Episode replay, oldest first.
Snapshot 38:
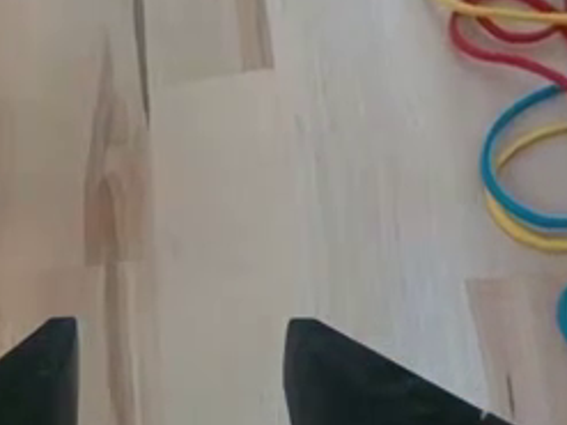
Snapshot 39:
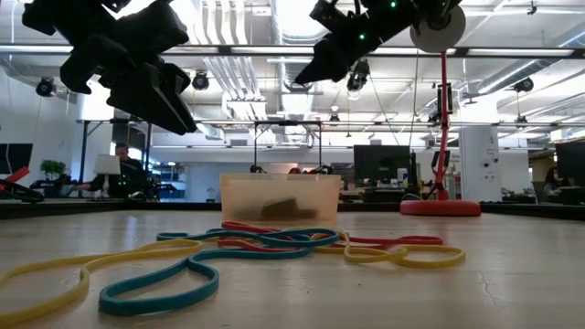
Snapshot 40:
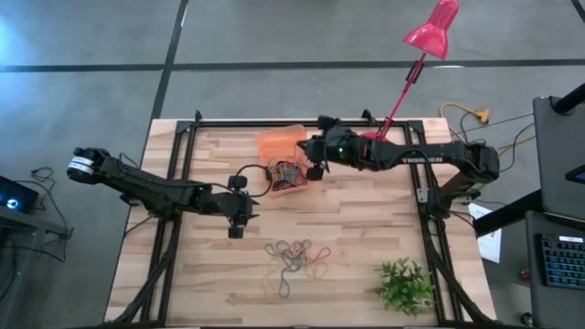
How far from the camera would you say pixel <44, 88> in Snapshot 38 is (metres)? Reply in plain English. From the lens, pixel <44, 88> in Snapshot 38 is about 0.251 metres away.
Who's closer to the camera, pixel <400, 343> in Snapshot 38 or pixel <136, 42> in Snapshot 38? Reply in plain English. In the comparison between pixel <400, 343> in Snapshot 38 and pixel <136, 42> in Snapshot 38, the closer to the camera is pixel <400, 343> in Snapshot 38.
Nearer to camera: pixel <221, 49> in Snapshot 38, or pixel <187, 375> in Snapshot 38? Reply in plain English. Between pixel <221, 49> in Snapshot 38 and pixel <187, 375> in Snapshot 38, the lens is nearest to pixel <187, 375> in Snapshot 38.
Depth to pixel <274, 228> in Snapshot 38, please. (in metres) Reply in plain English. Pixel <274, 228> in Snapshot 38 has a depth from the camera of 0.227 metres.
